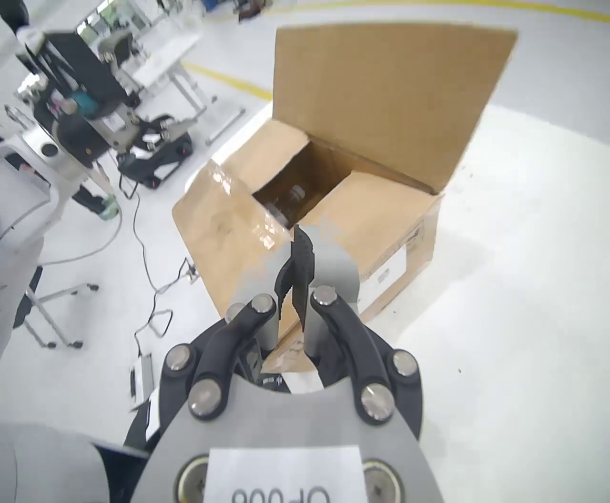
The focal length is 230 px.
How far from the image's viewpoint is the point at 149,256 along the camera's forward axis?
1696 millimetres

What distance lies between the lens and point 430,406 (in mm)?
258

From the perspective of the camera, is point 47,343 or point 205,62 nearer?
point 47,343

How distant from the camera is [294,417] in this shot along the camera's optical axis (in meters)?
0.056

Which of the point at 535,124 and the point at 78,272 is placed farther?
the point at 78,272

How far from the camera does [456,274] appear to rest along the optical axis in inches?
12.11

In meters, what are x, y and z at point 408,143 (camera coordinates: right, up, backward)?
(0.116, 0.103, -0.233)

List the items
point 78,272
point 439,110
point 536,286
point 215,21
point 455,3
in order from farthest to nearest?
1. point 215,21
2. point 78,272
3. point 455,3
4. point 536,286
5. point 439,110

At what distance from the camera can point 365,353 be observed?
6.8cm

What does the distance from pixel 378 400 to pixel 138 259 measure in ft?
6.870

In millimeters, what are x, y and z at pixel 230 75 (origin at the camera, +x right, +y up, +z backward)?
(-790, 1989, -2651)

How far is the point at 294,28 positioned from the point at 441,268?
1.260ft

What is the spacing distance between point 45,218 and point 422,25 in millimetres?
434

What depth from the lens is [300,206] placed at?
0.435 meters

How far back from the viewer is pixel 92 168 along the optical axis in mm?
271

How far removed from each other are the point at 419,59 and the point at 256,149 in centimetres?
24.1

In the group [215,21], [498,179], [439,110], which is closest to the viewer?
[439,110]

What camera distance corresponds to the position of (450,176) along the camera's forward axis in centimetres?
21.0

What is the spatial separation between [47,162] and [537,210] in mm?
609

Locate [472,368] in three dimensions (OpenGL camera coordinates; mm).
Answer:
(208, -151, -256)

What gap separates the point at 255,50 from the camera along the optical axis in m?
2.676

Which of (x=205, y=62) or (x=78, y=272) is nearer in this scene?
(x=78, y=272)

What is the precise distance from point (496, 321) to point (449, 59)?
0.953ft
